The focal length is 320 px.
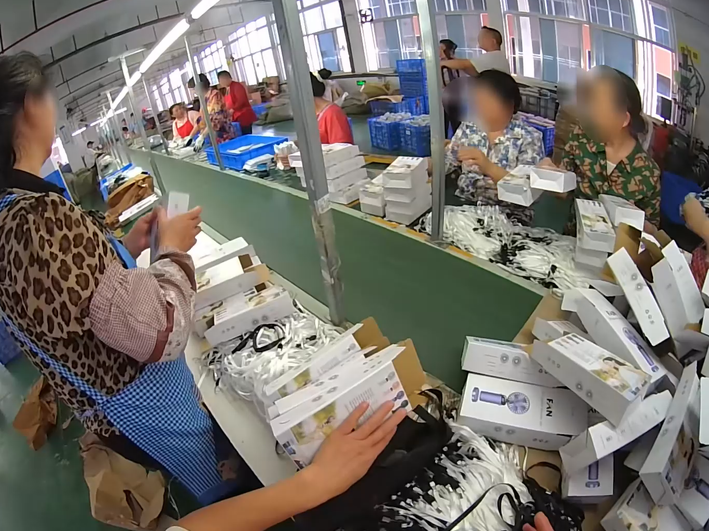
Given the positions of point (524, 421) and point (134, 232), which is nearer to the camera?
point (524, 421)

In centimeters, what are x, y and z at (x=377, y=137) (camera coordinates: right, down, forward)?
(43.1, -224.3, 525.5)

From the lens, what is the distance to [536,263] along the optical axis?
2.806ft

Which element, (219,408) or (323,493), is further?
(219,408)

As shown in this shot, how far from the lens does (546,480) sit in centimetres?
37.7

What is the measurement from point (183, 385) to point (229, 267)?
0.387m

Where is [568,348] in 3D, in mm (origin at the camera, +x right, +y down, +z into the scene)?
(363, 130, 435)

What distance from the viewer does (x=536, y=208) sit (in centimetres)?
198.3

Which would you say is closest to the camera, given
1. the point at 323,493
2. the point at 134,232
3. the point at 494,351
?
the point at 323,493

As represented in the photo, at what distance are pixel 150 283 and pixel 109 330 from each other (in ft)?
0.308

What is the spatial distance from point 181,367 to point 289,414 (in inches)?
12.25

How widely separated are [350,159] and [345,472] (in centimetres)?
126.5

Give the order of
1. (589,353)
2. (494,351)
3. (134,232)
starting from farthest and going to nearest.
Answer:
(134,232) > (494,351) > (589,353)

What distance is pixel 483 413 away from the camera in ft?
1.543

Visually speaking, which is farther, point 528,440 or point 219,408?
point 219,408

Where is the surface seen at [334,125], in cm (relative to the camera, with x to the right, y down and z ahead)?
(-10.9, -84.1, 177.7)

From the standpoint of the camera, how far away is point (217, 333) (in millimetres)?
686

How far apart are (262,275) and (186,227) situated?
1.072ft

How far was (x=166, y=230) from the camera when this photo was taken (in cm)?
54.0

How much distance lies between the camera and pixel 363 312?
1182 mm

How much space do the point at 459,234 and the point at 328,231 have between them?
2.048 ft

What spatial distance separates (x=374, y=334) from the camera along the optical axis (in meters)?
0.601

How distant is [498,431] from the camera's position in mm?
454
